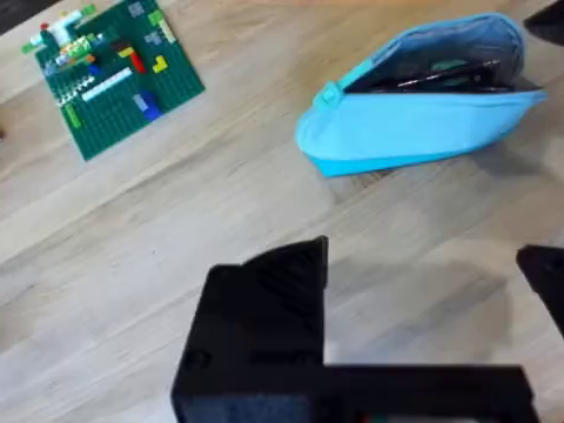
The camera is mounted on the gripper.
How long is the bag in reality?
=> Approx. 227 mm
